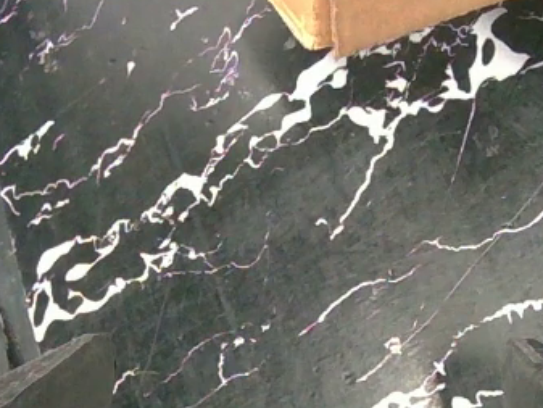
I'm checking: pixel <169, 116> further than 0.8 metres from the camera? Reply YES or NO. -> NO
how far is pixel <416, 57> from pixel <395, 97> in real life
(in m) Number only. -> 0.017
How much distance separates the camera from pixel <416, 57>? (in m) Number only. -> 0.267
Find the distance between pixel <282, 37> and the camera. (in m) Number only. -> 0.302
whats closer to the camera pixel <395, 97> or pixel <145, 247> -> pixel <395, 97>
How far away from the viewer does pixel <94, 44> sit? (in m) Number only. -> 0.362
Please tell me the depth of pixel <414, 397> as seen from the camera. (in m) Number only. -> 0.236
